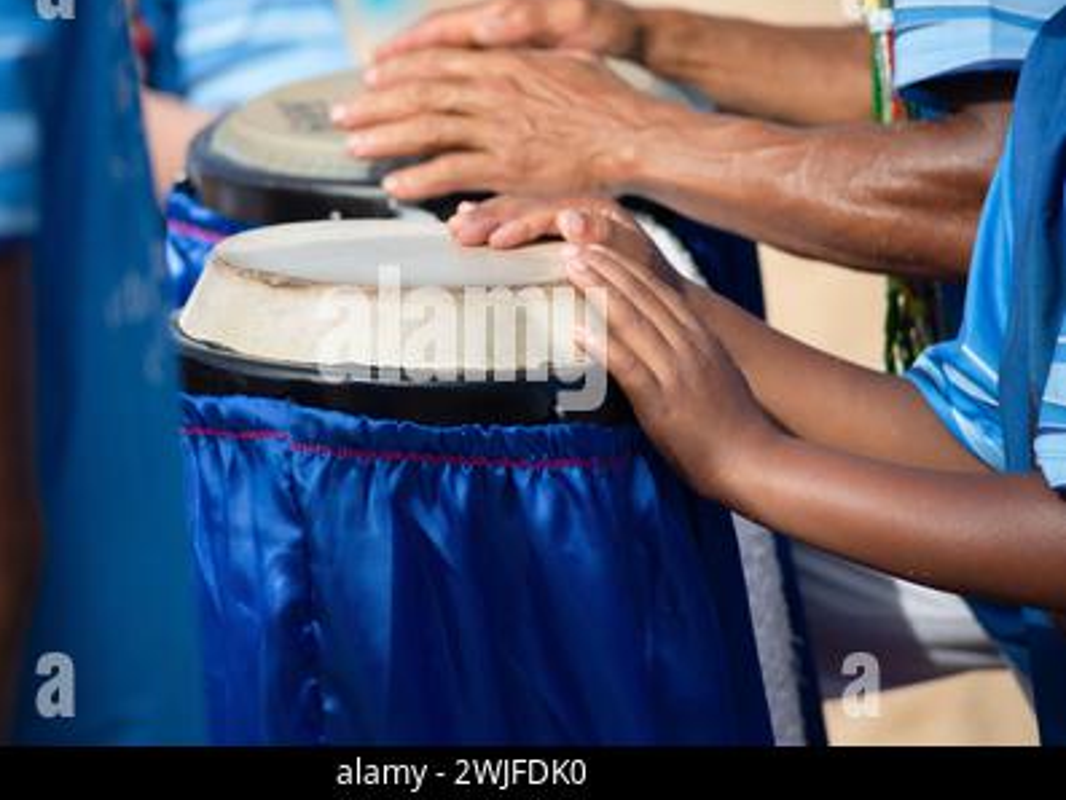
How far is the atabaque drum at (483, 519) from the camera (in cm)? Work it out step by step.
Endpoints: (195, 541), (776, 541)
True size ≈ 32.6 cm
Size in the image = 776 − 195 = 581 px
Focal length ≈ 4560 px
Distance = focal length × true size ÷ size in the image = 4560 × 32.6 ÷ 581 = 255.9 cm
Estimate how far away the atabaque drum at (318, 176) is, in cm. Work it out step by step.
Endpoints: (186, 183), (679, 240)
True size ≈ 31.4 cm
Size in the image = √((679 − 186)² + (240 − 183)²) = 496 px
Distance = focal length × true size ÷ size in the image = 4560 × 31.4 ÷ 496 = 288.7 cm
